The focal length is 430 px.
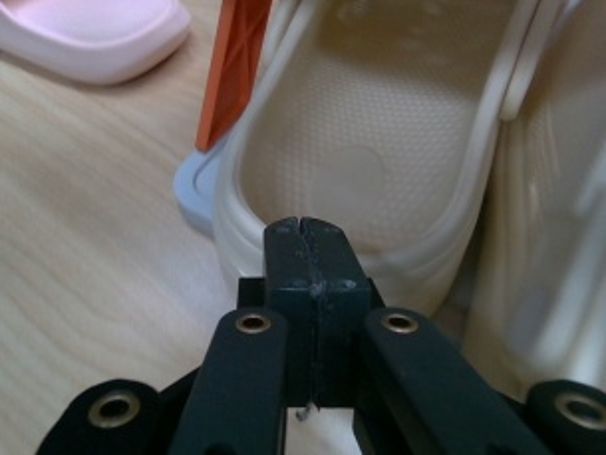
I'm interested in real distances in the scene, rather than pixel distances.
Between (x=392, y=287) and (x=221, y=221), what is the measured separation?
57 mm

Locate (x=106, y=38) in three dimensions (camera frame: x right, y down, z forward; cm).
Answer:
(-11.5, -11.1, 24.4)

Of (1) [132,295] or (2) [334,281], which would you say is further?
(1) [132,295]

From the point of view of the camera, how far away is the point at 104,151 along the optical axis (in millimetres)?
227

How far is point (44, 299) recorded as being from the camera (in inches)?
6.85

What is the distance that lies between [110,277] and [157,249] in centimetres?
2.3

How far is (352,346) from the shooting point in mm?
80

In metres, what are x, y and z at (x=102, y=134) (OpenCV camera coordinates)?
(-0.113, -0.053, 0.235)

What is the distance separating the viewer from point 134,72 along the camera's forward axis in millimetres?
256

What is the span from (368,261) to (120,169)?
16.2cm

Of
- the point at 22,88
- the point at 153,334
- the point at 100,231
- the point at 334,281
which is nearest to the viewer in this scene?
the point at 334,281

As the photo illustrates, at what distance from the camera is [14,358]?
0.521 feet

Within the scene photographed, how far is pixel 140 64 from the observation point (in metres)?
0.25

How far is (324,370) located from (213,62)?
15.9 cm

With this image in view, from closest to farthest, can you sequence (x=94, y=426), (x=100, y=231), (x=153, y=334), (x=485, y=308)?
(x=94, y=426) → (x=485, y=308) → (x=153, y=334) → (x=100, y=231)

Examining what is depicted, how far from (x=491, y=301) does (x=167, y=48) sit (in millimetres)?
229

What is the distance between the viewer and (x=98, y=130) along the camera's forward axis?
0.24m

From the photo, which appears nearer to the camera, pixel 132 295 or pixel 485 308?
pixel 485 308

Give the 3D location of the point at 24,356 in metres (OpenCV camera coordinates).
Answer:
(-0.109, 0.051, 0.159)

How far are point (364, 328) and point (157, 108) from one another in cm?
21.5

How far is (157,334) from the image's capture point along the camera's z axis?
16.4 centimetres

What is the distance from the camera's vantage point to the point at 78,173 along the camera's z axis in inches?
8.55
